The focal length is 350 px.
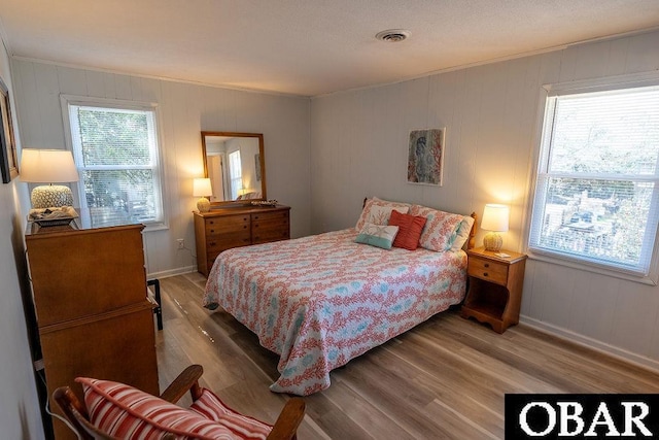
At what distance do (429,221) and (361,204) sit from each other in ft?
4.30

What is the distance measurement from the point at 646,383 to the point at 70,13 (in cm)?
448

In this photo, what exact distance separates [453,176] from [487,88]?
0.89 meters

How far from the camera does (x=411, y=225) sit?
11.7ft

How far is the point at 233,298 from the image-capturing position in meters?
2.96

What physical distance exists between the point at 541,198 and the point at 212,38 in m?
2.97

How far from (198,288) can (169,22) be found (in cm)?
274

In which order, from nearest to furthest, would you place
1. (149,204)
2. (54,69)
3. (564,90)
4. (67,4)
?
1. (67,4)
2. (564,90)
3. (54,69)
4. (149,204)

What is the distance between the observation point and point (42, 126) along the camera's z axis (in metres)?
3.41

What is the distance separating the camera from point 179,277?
432 centimetres

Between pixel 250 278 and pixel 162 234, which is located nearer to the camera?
pixel 250 278

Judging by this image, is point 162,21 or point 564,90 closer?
point 162,21

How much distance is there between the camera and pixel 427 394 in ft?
7.32

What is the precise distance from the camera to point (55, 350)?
1.46 metres

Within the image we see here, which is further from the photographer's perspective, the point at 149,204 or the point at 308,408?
the point at 149,204

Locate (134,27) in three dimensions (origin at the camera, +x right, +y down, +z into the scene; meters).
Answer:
(-1.35, -1.33, 2.39)

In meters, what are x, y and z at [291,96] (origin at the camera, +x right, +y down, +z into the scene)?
(-0.56, -1.83, 5.14)

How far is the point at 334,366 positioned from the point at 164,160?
10.4 feet

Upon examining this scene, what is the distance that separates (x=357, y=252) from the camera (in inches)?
130

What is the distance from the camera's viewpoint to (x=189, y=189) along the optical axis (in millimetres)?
4383

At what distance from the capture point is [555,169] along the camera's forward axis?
289 centimetres

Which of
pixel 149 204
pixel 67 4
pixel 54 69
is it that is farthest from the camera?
pixel 149 204

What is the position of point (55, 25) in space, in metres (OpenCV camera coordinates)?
(-1.88, -1.33, 2.38)
